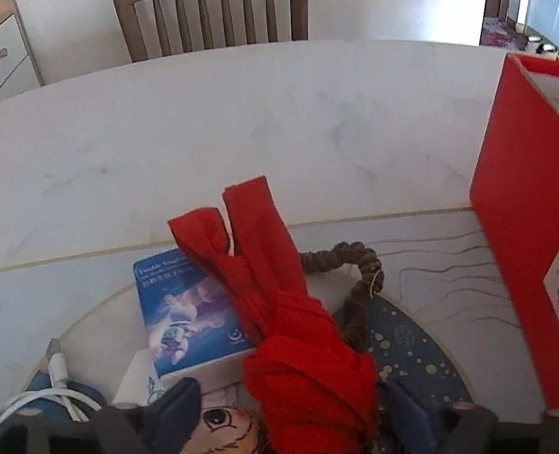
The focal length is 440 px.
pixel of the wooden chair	<213, 0>
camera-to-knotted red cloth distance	0.145 m
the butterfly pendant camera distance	Not in view
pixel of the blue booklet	<189, 318>
